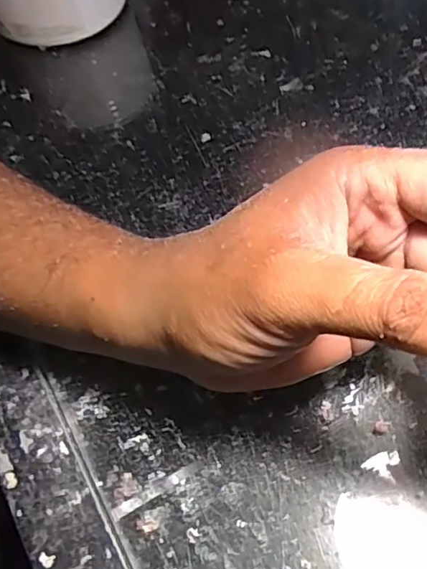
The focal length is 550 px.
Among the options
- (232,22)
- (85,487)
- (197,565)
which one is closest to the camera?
(197,565)

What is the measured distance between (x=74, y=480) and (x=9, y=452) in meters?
0.033

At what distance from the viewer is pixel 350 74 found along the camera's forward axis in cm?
34.7

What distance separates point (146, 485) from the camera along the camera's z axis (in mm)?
235

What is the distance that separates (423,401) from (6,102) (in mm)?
304

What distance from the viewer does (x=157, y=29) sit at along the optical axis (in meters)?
0.394

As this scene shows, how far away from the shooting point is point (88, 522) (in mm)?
233

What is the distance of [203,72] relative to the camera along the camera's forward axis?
367mm

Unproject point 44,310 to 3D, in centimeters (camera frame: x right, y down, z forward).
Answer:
(-5.8, 1.2, 21.6)

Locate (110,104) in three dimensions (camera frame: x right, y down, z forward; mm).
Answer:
(-58, -108, 380)

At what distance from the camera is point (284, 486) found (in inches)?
8.70

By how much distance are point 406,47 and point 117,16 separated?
0.189m

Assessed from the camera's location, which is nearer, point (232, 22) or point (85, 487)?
point (85, 487)

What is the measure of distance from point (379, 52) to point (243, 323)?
27.0cm

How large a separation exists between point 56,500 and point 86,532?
0.064 ft

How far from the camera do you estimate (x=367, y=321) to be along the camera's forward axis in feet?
0.440

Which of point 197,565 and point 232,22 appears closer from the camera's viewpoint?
point 197,565

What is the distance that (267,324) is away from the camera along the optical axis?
0.501ft

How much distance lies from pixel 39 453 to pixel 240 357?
13.0cm

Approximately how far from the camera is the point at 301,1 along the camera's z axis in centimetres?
39.5

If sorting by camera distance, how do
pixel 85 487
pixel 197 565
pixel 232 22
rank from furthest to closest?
pixel 232 22 > pixel 85 487 > pixel 197 565

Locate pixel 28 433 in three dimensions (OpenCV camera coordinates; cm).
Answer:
(-7.9, 6.8, 25.9)
